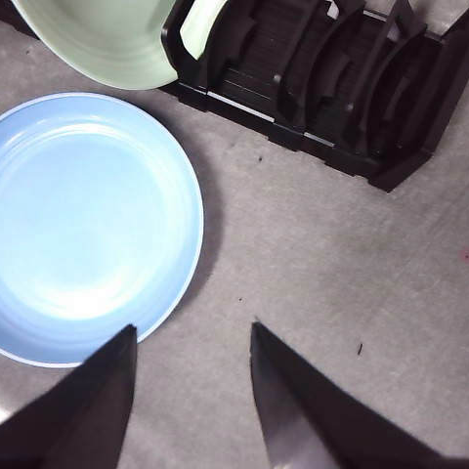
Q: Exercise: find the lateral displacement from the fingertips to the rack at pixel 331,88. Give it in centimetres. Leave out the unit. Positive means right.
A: 10.2
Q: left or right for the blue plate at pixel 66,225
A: left
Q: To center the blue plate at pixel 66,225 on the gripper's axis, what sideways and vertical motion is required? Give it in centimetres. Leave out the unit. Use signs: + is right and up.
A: [-9.7, -4.6]
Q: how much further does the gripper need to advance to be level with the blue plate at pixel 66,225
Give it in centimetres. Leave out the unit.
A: 21.7
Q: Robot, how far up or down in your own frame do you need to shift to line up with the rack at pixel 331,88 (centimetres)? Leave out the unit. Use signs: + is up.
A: 5.4
